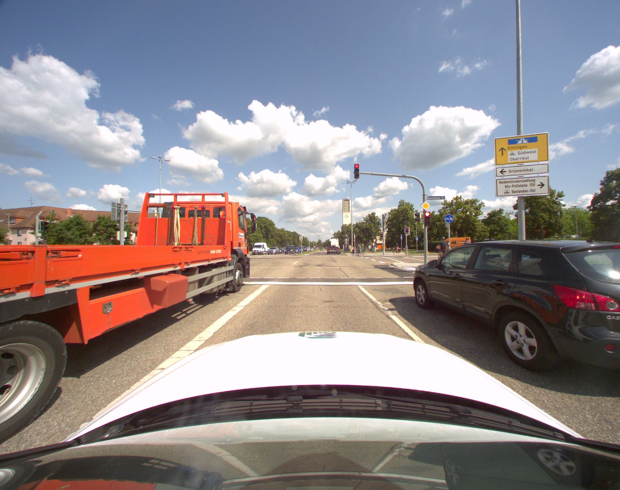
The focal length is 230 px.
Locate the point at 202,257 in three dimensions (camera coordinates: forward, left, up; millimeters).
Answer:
(4936, 2371, -285)

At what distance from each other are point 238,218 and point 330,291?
3.83 metres

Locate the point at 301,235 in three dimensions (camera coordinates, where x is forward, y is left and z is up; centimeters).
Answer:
(4048, 222, 139)

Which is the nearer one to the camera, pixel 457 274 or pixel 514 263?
pixel 514 263

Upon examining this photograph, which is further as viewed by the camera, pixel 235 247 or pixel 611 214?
pixel 611 214

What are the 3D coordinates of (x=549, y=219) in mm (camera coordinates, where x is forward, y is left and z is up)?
(34187, -34679, 3540)

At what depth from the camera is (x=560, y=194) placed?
35.0 metres

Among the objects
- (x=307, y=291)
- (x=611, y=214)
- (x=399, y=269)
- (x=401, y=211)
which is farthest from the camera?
(x=401, y=211)

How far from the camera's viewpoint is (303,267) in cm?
1524

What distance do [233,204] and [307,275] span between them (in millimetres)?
5104

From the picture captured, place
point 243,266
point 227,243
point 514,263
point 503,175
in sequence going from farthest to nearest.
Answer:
1. point 503,175
2. point 243,266
3. point 227,243
4. point 514,263

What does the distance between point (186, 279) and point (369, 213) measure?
57.1 m

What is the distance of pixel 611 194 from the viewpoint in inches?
1328

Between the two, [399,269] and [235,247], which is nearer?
[235,247]

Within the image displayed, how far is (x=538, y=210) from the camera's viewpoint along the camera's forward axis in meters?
34.9

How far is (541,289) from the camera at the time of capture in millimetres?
2649

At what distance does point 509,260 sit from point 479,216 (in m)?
45.3

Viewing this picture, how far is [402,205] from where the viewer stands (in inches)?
2396

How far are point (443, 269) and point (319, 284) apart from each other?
15.3 feet

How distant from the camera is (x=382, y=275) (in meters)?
11.0

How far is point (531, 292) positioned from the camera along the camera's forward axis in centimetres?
272

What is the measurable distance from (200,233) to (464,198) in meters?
45.7

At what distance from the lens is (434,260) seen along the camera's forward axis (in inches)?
194
